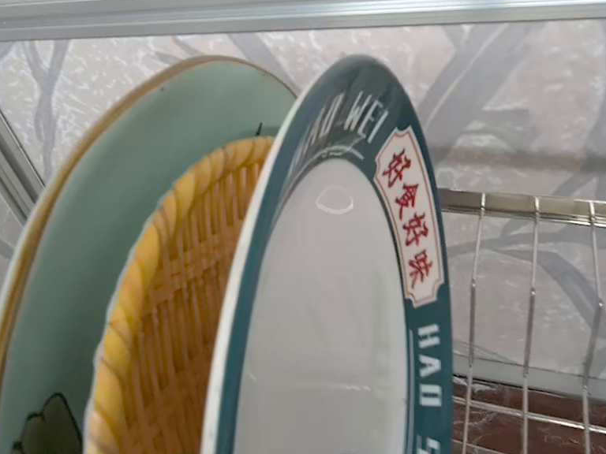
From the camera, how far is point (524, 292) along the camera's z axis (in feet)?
1.70

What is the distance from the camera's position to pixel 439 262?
23.7 cm

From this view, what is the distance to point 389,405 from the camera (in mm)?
218

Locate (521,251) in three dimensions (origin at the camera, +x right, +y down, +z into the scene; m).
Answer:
(0.191, 0.019, 0.486)

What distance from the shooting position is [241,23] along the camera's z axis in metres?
0.36

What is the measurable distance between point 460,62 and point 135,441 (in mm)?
335

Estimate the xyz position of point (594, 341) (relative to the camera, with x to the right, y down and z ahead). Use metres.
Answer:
(0.272, 0.099, 0.529)

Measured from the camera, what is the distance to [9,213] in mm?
593

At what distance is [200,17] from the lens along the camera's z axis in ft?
1.19

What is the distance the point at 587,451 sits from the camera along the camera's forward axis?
0.49m

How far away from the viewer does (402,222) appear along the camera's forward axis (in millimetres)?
221

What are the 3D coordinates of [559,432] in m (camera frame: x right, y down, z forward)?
(0.233, 0.174, 0.520)

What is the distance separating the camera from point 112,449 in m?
0.11

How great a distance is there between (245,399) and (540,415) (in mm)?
471

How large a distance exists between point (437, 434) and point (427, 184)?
9.8cm
